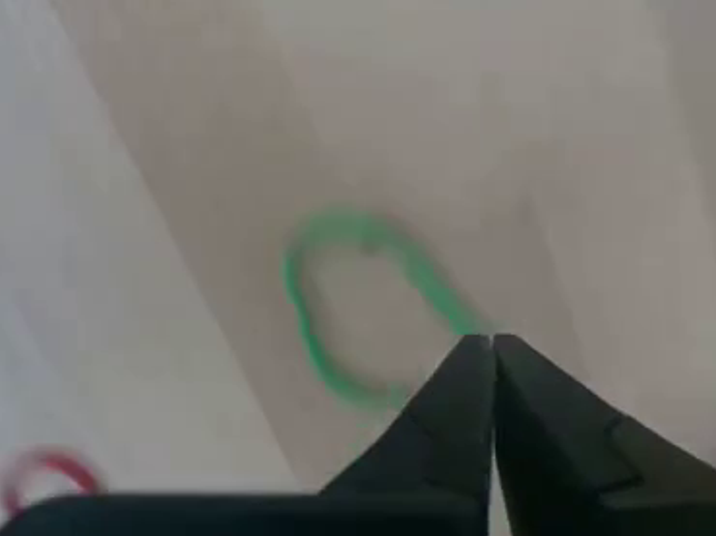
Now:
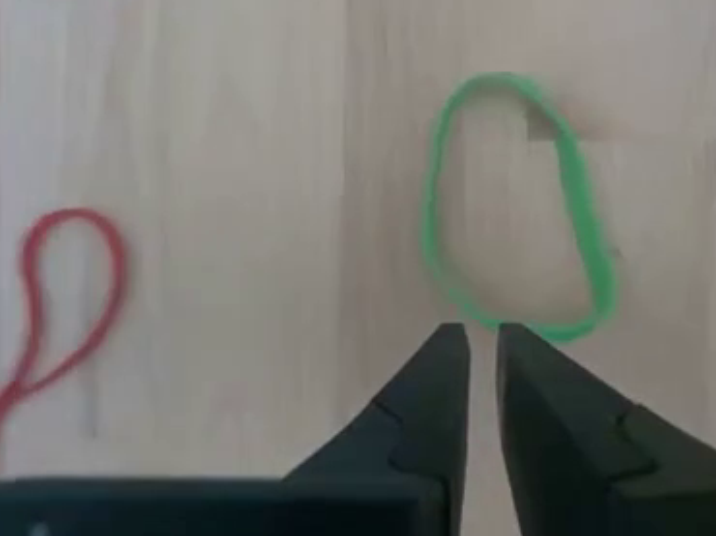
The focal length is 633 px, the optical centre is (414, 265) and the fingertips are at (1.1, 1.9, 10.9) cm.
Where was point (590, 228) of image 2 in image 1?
[457, 306]
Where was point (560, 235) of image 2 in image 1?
[431, 323]
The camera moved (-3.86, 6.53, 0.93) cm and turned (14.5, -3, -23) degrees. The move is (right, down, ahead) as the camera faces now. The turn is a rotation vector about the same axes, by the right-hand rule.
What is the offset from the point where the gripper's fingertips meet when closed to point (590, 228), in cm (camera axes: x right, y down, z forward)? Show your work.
Match in image 1: (457, 306)
Lens distortion: small
Without the rotation = (457, 306) rotated by (-14.5, 3, 23) degrees = (439, 491)
Disparity in y = 491 - 228 = 263 px
Pixels from centre = 491 - 265 = 226 px
Depth = (focal length * move down - pixels from centre * move ahead) / disparity = (633 * 6.53 - 226 * 0.93) / 263 = (4133.49 - 210.18) / 263 = 3923.31 / 263 = 14.9 cm
Right of the camera = (x - centre x) * depth / focal length = (590 - 414) * 14.9 / 633 = 4.1 cm
Down from the camera = (y - centre y) * depth / focal length = (228 - 265) * 14.9 / 633 = -0.9 cm
Offset = (right, down, depth) - fingertips = (4.1, -0.9, 14.9) - (1.1, 1.9, 10.9) = (3.0, -2.8, 4.0) cm
Would the fingertips close on that exact spot? no
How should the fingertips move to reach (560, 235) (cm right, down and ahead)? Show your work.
Match in image 1: (431, 323)
Lens distortion: small
Without the rotation = (431, 323) rotated by (-14.5, 3, 23) degrees = (407, 497)
Disparity in y = 497 - 235 = 262 px
Pixels from centre = 497 - 265 = 232 px
Depth = (focal length * move down - pixels from centre * move ahead) / disparity = (633 * 6.53 - 232 * 0.93) / 262 = (4133.49 - 215.76) / 262 = 3917.73 / 262 = 15.0 cm
Right of the camera = (x - centre x) * depth / focal length = (560 - 414) * 15.0 / 633 = 3.5 cm
Down from the camera = (y - centre y) * depth / focal length = (235 - 265) * 15.0 / 633 = -0.7 cm
Offset = (right, down, depth) - fingertips = (3.5, -0.7, 15.0) - (1.1, 1.9, 10.9) = (2.4, -2.6, 4.1) cm
Would the fingertips close on that exact spot? no
